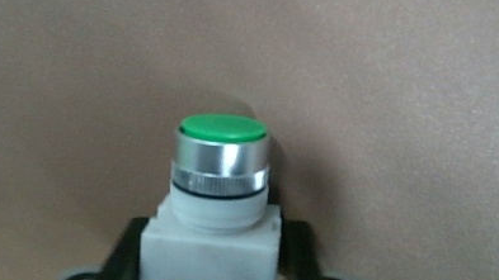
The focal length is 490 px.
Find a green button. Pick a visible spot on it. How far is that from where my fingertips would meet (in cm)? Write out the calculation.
Where the fingertips would meet: at (219, 267), depth ≈ 16.4 cm
Green button: at (208, 127), depth ≈ 12.9 cm
Ahead = object depth − fingertip depth = 12.9 − 16.4 = -3.5 cm
Right of the fingertips ≈ 0.0 cm
Down from the fingertips ≈ -5.0 cm
Total distance = √(ahead² + right² + down²) = √((-3.5)² + 0.0² + (-5.0)²) = 6.1 cm
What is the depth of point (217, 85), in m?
0.15
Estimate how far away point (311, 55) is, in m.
0.15
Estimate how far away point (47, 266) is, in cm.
16.2
